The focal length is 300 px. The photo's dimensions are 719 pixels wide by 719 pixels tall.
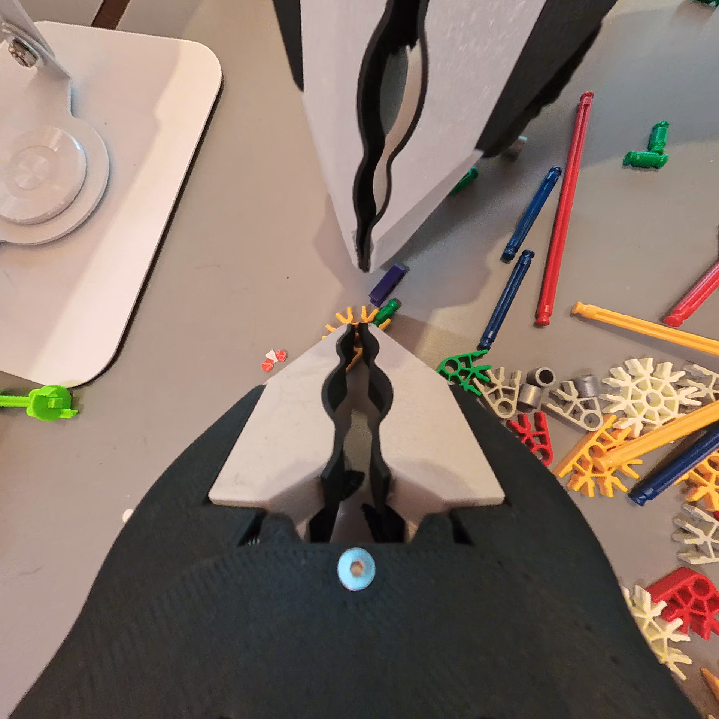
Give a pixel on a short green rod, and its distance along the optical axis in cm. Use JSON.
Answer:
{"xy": [385, 311], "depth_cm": 15.2}

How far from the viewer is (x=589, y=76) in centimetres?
16.8

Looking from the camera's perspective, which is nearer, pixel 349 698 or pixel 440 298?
pixel 349 698

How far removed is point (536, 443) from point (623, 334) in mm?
70

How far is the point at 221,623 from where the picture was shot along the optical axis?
0.043 meters

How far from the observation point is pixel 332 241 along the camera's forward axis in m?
0.167

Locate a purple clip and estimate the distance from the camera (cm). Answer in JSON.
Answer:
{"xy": [386, 283], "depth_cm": 15.6}

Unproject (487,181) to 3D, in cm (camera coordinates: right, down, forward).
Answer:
(6.9, -9.7, 16.4)

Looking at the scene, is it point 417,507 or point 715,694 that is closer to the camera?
point 417,507

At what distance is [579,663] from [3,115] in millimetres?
363

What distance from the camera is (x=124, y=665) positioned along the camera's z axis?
0.131ft

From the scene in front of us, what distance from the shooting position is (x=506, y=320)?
0.152 m

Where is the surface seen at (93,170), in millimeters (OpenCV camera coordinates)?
(-158, -112, 179)

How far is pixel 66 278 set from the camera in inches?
6.85

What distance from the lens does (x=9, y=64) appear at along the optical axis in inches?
7.96

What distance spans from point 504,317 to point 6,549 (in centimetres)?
28.3

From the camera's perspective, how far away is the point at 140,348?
0.549 feet

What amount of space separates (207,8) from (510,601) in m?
0.335

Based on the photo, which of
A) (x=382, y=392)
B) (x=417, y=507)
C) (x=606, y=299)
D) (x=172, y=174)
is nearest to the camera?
(x=417, y=507)
